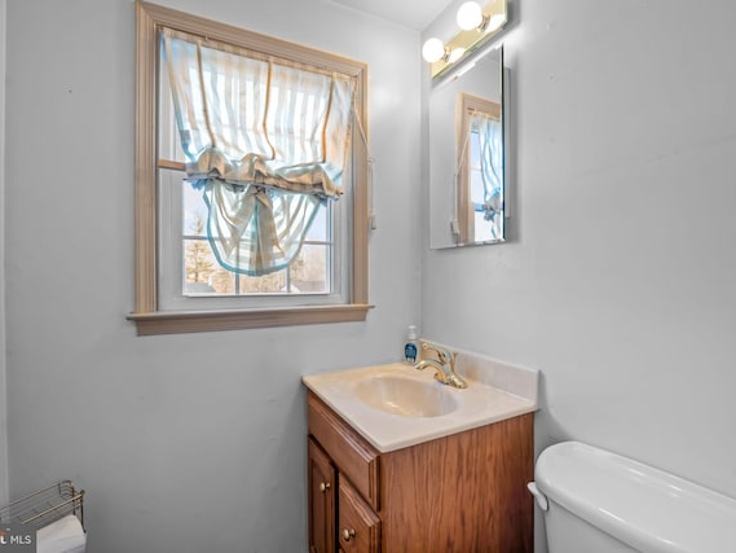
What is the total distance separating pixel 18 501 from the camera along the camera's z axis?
40.7 inches

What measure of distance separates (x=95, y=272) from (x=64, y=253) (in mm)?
103

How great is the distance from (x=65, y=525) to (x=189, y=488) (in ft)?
1.24

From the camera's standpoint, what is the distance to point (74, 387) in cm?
111

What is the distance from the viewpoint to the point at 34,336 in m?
1.06

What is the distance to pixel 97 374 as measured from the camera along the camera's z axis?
114 centimetres

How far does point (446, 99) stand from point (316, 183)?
0.68m

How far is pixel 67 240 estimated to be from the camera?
1103 millimetres

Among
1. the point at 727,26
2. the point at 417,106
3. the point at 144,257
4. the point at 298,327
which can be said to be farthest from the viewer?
the point at 417,106

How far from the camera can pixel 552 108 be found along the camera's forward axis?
110 centimetres

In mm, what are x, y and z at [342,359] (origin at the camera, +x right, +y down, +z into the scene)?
(-117, 368, 1532)

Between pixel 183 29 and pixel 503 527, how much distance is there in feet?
6.62

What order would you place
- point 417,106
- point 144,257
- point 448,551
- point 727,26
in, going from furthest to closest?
point 417,106 → point 144,257 → point 448,551 → point 727,26

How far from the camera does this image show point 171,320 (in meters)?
1.23

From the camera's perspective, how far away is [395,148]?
1651 millimetres

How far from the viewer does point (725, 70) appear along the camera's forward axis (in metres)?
0.75

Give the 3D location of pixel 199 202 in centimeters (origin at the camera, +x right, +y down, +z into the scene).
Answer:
(-65, -28, 131)

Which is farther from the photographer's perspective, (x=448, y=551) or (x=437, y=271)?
(x=437, y=271)

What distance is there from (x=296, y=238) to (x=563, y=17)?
3.80 feet

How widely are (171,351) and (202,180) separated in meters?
0.64

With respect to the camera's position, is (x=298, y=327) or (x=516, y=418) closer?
(x=516, y=418)

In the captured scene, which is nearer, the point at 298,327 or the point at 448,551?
the point at 448,551

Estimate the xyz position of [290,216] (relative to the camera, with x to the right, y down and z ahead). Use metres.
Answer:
(-0.32, -0.25, 1.43)
